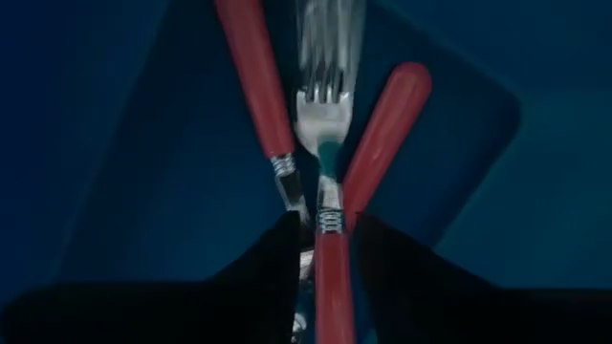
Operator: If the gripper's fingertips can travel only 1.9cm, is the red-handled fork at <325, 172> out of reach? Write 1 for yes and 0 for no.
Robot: 1
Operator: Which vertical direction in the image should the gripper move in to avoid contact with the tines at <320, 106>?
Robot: down
